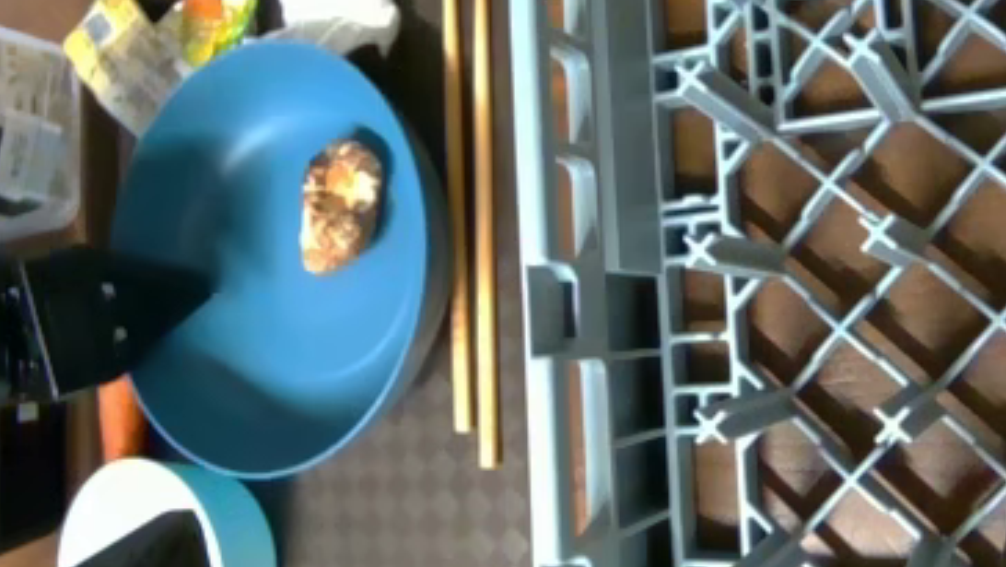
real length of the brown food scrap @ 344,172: 5.7 cm
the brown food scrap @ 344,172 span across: 3.6 cm
